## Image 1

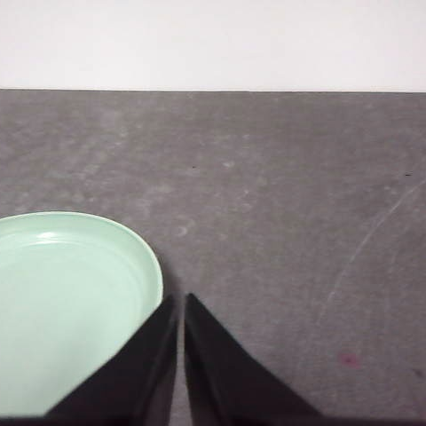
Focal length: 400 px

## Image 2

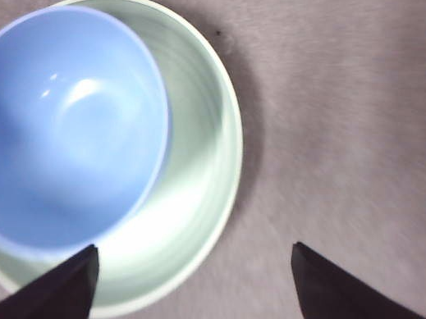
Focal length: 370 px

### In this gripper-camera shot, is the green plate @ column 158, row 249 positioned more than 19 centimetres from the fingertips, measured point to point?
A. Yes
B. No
B

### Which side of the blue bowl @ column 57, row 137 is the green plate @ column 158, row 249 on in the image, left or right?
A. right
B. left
A

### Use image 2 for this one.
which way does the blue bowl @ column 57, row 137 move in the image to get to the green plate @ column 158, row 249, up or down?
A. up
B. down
B

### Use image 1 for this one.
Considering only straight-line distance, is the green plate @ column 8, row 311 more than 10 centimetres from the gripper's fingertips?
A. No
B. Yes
B

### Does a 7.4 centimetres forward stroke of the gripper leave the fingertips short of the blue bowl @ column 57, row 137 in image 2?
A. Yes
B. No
A

